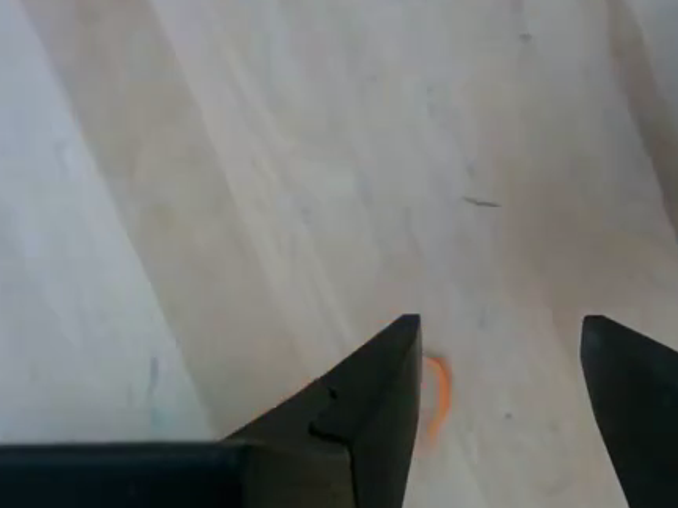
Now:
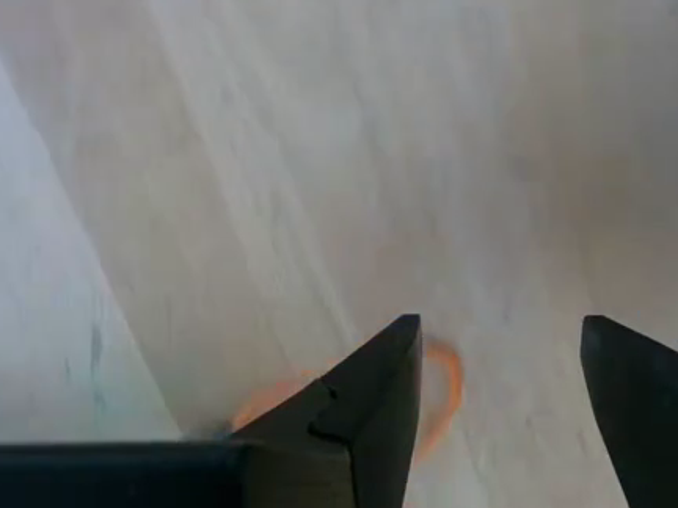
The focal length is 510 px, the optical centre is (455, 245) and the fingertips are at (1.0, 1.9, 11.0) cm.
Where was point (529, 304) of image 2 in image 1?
[502, 318]
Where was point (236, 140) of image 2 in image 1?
[260, 197]
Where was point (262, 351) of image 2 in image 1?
[288, 372]
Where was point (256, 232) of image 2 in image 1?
[279, 269]
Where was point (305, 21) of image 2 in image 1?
[309, 102]
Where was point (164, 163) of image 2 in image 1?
[205, 218]
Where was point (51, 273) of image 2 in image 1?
[118, 310]
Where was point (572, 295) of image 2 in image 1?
[536, 308]
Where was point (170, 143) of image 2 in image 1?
[210, 202]
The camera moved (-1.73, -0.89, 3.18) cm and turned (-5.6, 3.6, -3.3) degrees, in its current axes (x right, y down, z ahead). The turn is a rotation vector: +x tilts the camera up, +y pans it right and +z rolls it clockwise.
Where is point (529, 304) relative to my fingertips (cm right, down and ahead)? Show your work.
Match in image 1: (502, 318)
Lens distortion: small
With the camera's turn undone = (502, 318) rotated by (5.6, -3.6, 3.3) degrees = (467, 269)
Shift in x = 467 - 529 = -62 px
Pixels from centre = 467 - 455 = 12 px
Depth = (focal length * move right - pixels from centre * move ahead) / shift = (510 * (-1.73) - 12 * 3.18) / (-62) = (-882.3 - 38.16) / (-62) = -920.46 / (-62) = 14.8 cm
Right of the camera = (x - centre x) * depth / focal length = (529 - 455) * 14.8 / 510 = 2.1 cm
Down from the camera = (y - centre y) * depth / focal length = (304 - 245) * 14.8 / 510 = 1.7 cm
From the fingertips = (right, down, depth) - fingertips = (2.1, 1.7, 14.8) - (1.0, 1.9, 11.0) = (1.1, -0.2, 3.8) cm
Between the fingers? no
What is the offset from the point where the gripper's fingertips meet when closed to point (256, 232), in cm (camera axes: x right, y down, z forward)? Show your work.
Match in image 1: (279, 269)
Lens distortion: small
With the camera's turn undone = (279, 269) rotated by (5.6, -3.6, 3.3) degrees = (242, 208)
Shift in y = 208 - 232 = -24 px
Pixels from centre = 208 - 245 = -37 px
Depth = (focal length * move down - pixels from centre * move ahead) / shift = (510 * (-0.89) - (-37) * 3.18) / (-24) = (-453.9 - (-117.66)) / (-24) = -336.24 / (-24) = 14.0 cm
Right of the camera = (x - centre x) * depth / focal length = (256 - 455) * 14.0 / 510 = -5.5 cm
Down from the camera = (y - centre y) * depth / focal length = (232 - 245) * 14.0 / 510 = -0.4 cm
From the fingertips = (right, down, depth) - fingertips = (-5.5, -0.4, 14.0) - (1.0, 1.9, 11.0) = (-6.5, -2.3, 3.0) cm
Between the fingers? no
